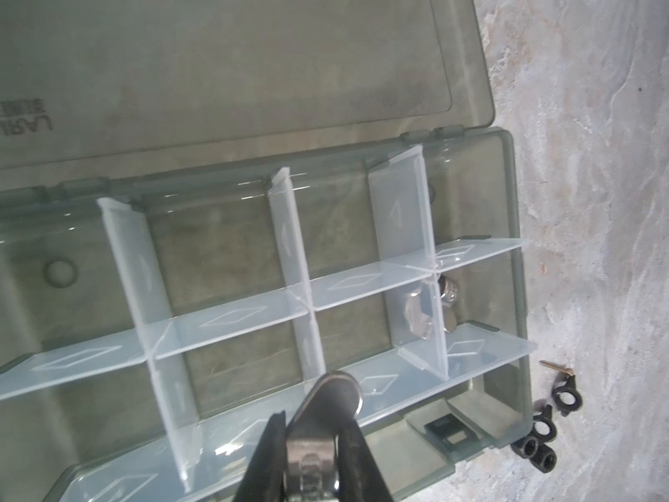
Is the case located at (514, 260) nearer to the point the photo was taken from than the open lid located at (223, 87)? No
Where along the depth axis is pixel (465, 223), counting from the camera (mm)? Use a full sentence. The z-distance from the camera to pixel (465, 223) is 228 mm.
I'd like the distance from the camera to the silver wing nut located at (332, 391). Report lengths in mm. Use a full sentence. The silver wing nut located at (332, 391) sits 82 mm from the camera.
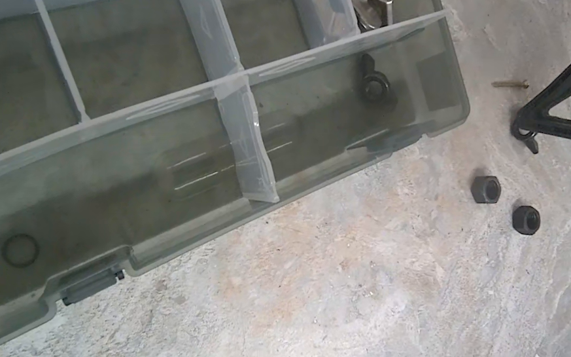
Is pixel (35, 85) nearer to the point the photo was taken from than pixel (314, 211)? Yes
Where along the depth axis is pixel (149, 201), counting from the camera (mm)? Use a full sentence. The z-distance from the camera to pixel (149, 201) is 254 mm.
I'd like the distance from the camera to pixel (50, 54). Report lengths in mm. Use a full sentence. Pixel (50, 54) sits 237 mm from the camera.
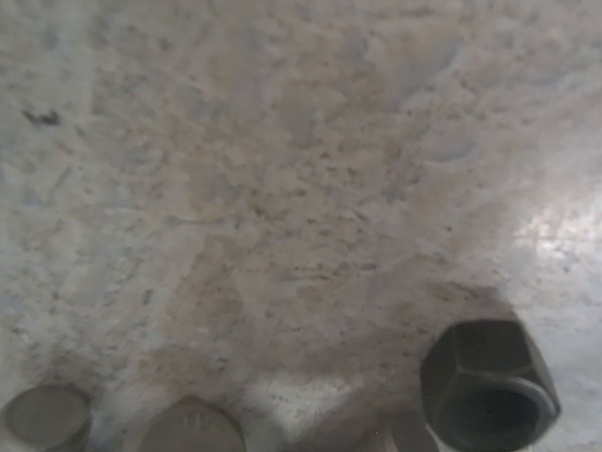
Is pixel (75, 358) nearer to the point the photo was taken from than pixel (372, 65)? No
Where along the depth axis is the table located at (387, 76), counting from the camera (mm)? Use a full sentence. The z-distance from the camera to the table located at (387, 76) is 56 mm.
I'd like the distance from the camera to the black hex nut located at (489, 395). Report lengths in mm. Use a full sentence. The black hex nut located at (489, 395) sits 68 mm from the camera.
